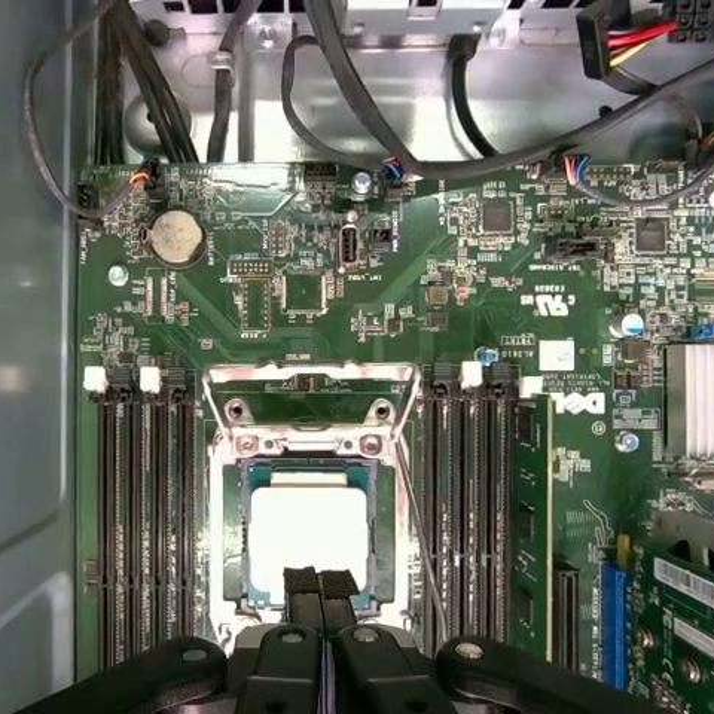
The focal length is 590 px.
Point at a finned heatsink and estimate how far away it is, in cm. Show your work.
Pixel: (710, 378)
Edges: (712, 344), (712, 457)
Size in the image = 457 - 344 = 113 px
Physical size ≈ 4.1 cm
Distance = focal length * physical size / size in the image = 590 * 4.1 / 113 = 21.4 cm
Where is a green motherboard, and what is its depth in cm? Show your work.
Pixel: (327, 353)
Edges: (77, 428), (694, 441)
Size in the image = sqrt((694 - 77)^2 + (441 - 428)^2) = 617 px
Physical size ≈ 22.9 cm
Distance = focal length * physical size / size in the image = 590 * 22.9 / 617 = 21.9 cm
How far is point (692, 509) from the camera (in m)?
0.220
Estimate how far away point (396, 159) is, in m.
0.204
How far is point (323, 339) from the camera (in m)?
0.227
